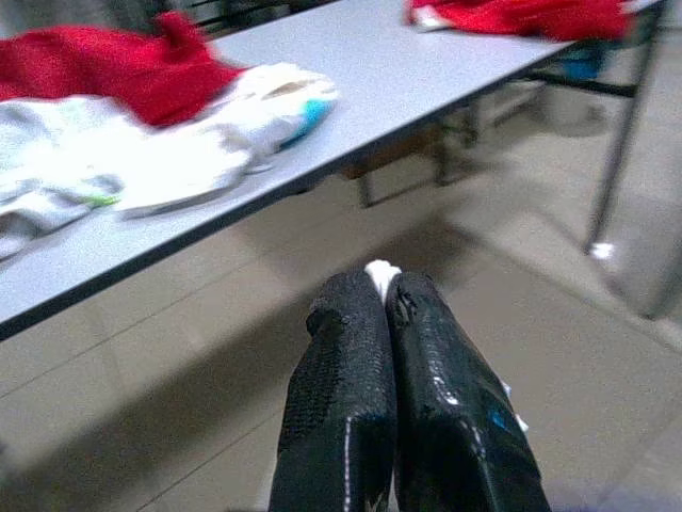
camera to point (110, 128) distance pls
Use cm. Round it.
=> 49 cm.
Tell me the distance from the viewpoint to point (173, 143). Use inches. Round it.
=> The camera is 18 in from point (173, 143).
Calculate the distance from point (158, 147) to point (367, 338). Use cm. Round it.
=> 46 cm
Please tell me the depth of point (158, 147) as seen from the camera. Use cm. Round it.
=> 45 cm from the camera.
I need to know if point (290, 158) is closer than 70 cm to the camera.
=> yes
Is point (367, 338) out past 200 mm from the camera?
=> no
